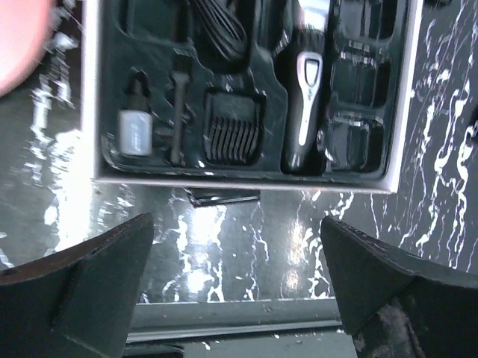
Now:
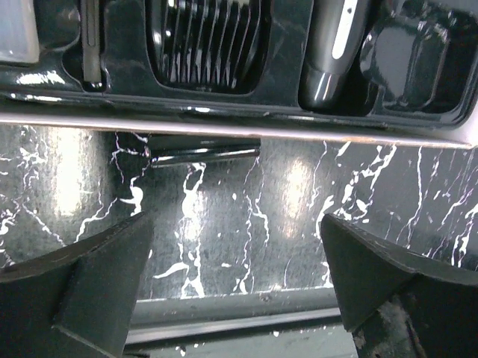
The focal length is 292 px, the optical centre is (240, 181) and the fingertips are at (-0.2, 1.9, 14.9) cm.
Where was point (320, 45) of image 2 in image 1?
[291, 139]
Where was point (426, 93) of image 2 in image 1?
[361, 161]
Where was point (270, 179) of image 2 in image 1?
[267, 216]
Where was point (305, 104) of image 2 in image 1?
[285, 170]
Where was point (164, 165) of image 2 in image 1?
[201, 206]
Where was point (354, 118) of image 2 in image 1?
[315, 177]
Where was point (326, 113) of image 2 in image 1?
[297, 175]
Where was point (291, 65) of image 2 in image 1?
[275, 150]
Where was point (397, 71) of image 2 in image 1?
[340, 149]
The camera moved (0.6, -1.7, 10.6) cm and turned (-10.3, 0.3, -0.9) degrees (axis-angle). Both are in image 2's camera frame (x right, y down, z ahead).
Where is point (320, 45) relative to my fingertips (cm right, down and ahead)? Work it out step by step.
In image 1: (291, 139)
Lens distortion: small
Without the rotation = (291, 139) rotated by (10.3, -0.3, 0.9) degrees = (293, 84)
Shift in y = 84 - 45 = 39 px
Pixels from centre = 84 - 181 = -97 px
Depth = (focal length × move down - pixels from centre × move ahead) / shift = (292 × (-1.7) - (-97) × 10.6) / 39 = (-496.4 - (-1028.2)) / 39 = 531.8 / 39 = 13.6 cm
Right of the camera = (x - centre x) × depth / focal length = (320 - 240) × 13.6 / 292 = 3.7 cm
Down from the camera = (y - centre y) × depth / focal length = (45 - 181) × 13.6 / 292 = -6.3 cm
From the fingertips = (right, down, depth) - fingertips = (3.7, -6.3, 13.6) - (-0.2, 1.9, 14.9) = (3.9, -8.2, -1.3) cm
Would the fingertips close on that exact spot? no
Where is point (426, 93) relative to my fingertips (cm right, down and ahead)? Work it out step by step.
In image 1: (361, 161)
Lens distortion: small
Without the rotation = (361, 161) rotated by (10.3, -0.3, 0.9) degrees = (363, 109)
Shift in x = 363 - 426 = -63 px
Pixels from centre = 363 - 240 = 123 px
Depth = (focal length × move right - pixels from centre × move ahead) / shift = (292 × 0.6 - 123 × 10.6) / (-63) = (175.2 - 1303.8) / (-63) = -1128.6 / (-63) = 17.9 cm
Right of the camera ≈ 11.6 cm
Down from the camera ≈ -5.5 cm
From the fingertips = (right, down, depth) - fingertips = (11.6, -5.5, 17.9) - (-0.2, 1.9, 14.9) = (11.8, -7.4, 3.0) cm
Would the fingertips close on that exact spot? no
